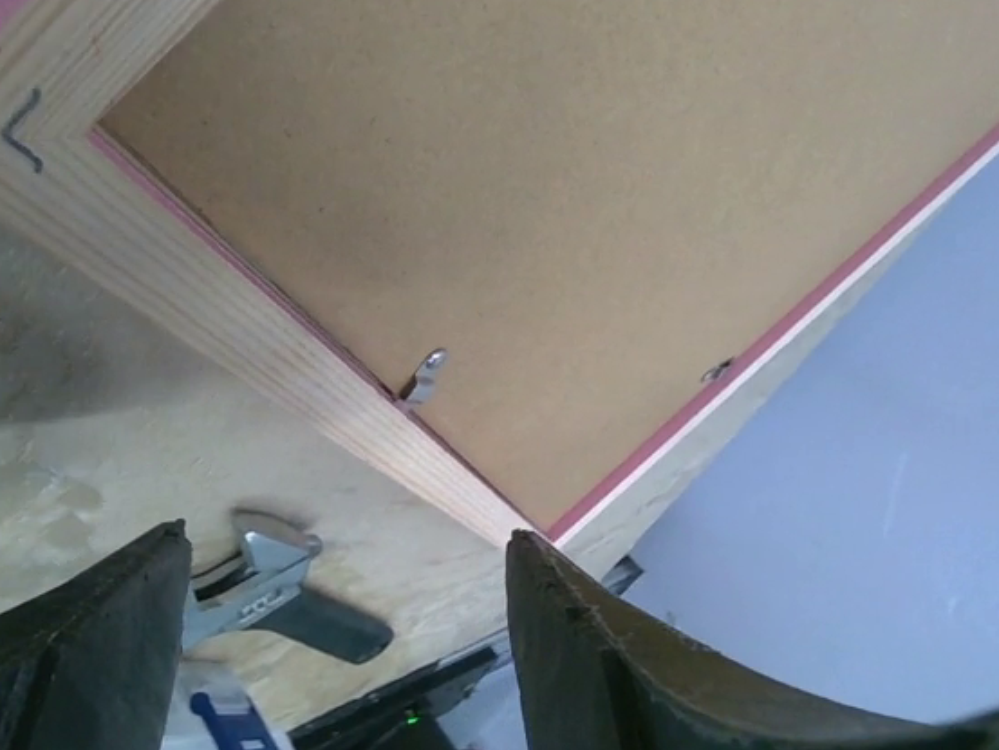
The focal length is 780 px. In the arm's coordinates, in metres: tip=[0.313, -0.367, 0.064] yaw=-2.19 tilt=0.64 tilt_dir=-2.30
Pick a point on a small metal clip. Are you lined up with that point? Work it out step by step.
Small metal clip: pixel (423, 384)
Spot straight below the gripper: (221, 383)
Offset right in the image: about 0.052 m
Offset up in the image: about -0.030 m
Image right, in the arm's axes = (cos(yaw), sin(yaw)) = (cos(-2.19), sin(-2.19)) = (-0.580, -0.814)
Image up, in the arm's axes = (-sin(yaw), cos(yaw)) = (0.814, -0.580)
Move = offset right * image right + offset up * image up = 0.052 * (-0.580, -0.814) + (-0.030) * (0.814, -0.580) = (-0.055, -0.025) m
Goal = tip + move = (0.313, -0.367) + (-0.055, -0.025) = (0.258, -0.392) m
Length of the move = sqrt((-0.055)^2 + (-0.025)^2) = 0.060 m
Lined up (within 0.02 m)? 0.060 >= 0.02, so no
